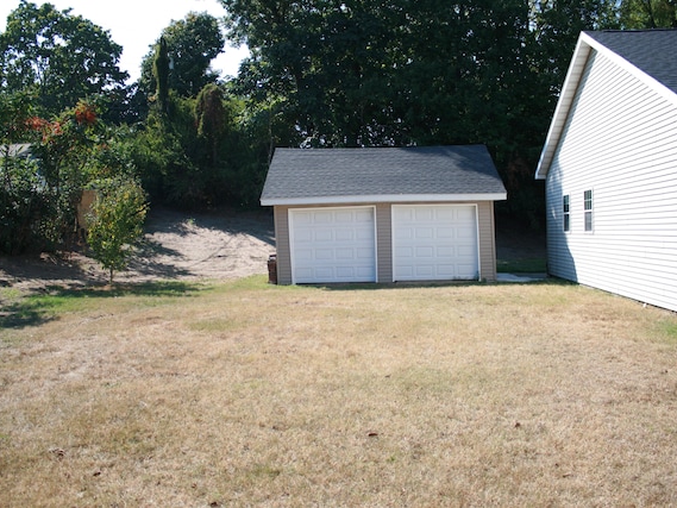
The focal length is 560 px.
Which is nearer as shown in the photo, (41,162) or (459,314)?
(459,314)

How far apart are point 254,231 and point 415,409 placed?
20.5 metres

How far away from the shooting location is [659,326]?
336 inches

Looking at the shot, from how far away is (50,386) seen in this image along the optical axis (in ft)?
18.9

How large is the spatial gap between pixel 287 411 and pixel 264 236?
19.7 m

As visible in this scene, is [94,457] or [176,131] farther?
[176,131]

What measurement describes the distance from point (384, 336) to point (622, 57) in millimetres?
7608

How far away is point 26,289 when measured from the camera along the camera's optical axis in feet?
42.8

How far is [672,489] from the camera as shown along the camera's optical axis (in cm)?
361

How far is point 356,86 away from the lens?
2485 centimetres

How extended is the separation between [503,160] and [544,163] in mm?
7323

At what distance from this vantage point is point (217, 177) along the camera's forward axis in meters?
26.0

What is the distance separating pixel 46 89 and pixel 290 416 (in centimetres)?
4142

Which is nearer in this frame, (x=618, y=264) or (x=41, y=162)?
(x=618, y=264)

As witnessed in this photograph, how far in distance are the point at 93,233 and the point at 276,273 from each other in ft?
15.8

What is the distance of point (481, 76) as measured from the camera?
24223 mm

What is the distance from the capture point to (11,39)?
38.6 meters

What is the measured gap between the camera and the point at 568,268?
15072mm

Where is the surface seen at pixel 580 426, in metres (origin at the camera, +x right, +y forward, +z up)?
(1.96, 4.58, -1.40)

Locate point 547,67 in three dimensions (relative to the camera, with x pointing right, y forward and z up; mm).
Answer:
(8969, 24130, 8008)

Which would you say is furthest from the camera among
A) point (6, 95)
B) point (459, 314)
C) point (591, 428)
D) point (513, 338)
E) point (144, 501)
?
point (6, 95)

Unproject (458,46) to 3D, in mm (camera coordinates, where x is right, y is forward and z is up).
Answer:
(5212, 24358, 8990)

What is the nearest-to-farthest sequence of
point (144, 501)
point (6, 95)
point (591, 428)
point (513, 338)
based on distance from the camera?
1. point (144, 501)
2. point (591, 428)
3. point (513, 338)
4. point (6, 95)
